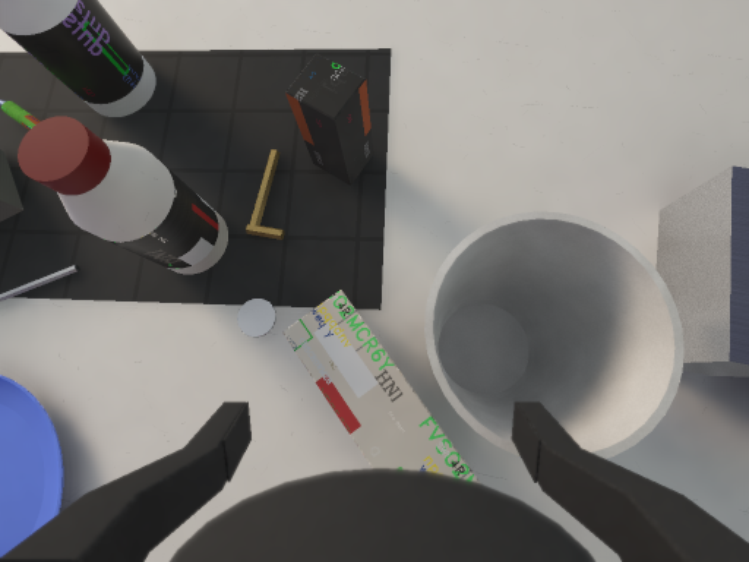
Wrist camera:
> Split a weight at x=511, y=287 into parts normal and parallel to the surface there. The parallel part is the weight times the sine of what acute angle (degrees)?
83 deg.
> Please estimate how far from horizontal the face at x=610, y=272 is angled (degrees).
83 deg.
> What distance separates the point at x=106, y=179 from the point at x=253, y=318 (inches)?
4 inches.
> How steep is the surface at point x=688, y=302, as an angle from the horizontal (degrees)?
90 deg.
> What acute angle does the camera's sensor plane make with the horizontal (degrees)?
14 deg.
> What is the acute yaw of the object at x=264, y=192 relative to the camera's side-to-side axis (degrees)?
79 deg.
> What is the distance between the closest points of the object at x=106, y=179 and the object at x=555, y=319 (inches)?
6 inches.
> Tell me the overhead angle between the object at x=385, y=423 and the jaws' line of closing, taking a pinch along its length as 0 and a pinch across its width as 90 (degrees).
54 deg.
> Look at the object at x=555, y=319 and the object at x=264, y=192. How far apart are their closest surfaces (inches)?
5 inches.
